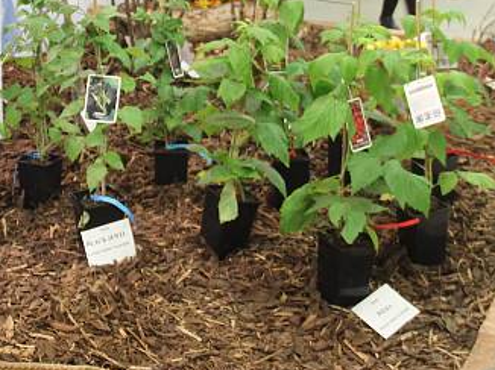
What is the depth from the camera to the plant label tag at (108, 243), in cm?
315.0
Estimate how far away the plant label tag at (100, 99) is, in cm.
313.1
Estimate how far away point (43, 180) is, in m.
3.562
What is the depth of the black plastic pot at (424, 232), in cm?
330.3
